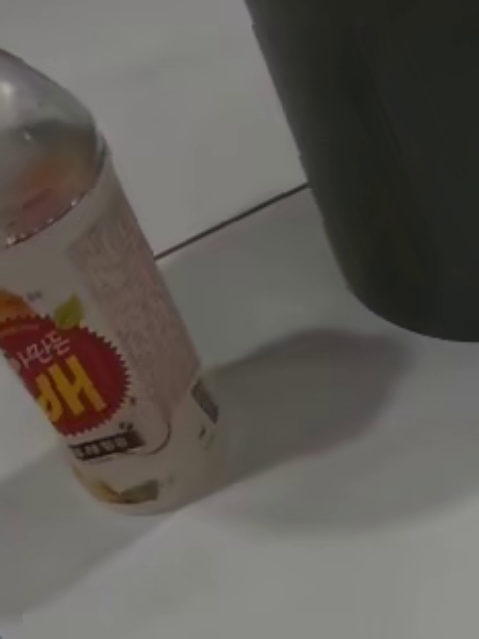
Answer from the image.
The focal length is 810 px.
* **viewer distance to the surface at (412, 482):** 30.9 cm
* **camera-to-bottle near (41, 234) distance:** 23.9 cm
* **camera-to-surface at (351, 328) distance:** 37.9 cm
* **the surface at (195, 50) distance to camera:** 61.2 cm
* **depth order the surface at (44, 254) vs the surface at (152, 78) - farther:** The surface at (152, 78)
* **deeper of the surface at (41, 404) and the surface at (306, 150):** The surface at (306, 150)
